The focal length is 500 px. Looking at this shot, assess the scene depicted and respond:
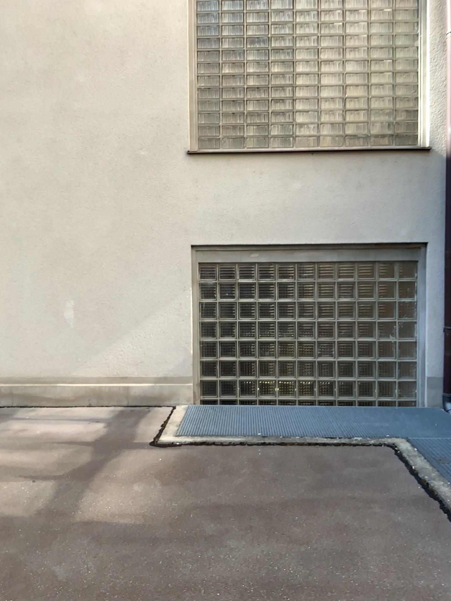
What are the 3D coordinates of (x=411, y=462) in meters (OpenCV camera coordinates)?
(1.33, 1.18, 3.62)

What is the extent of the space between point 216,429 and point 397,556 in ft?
7.24

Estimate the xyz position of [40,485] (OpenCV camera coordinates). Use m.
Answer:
(-1.22, 1.23, 3.31)

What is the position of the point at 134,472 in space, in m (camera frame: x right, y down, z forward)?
(-0.65, 1.22, 3.54)

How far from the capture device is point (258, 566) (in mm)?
2389

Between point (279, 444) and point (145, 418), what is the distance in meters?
1.39

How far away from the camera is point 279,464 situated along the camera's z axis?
366 cm

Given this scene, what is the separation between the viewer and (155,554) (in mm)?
2514

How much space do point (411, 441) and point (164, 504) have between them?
6.96 feet

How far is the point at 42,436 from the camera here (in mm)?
4273

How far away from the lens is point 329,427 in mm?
4465

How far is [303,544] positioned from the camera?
256 centimetres

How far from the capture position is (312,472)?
3514 mm

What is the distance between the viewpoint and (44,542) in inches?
103

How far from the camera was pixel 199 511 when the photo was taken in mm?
2945
